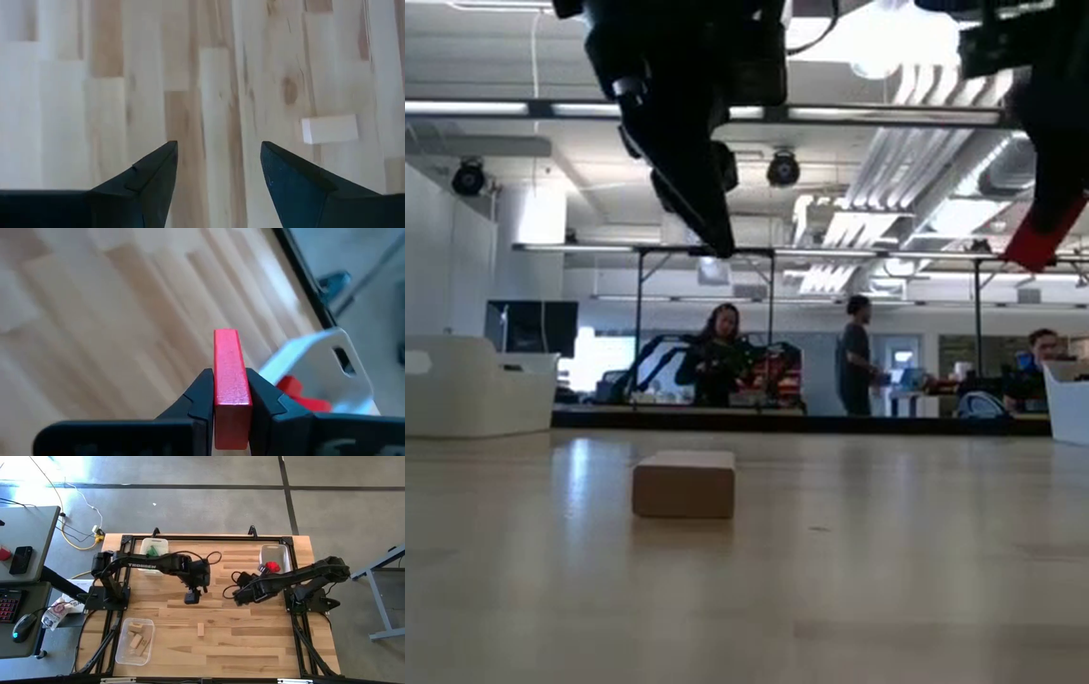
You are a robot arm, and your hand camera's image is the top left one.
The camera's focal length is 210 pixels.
### Am I right that the wood block at x=329, y=129 is wider than 0.52 inches?
Yes.

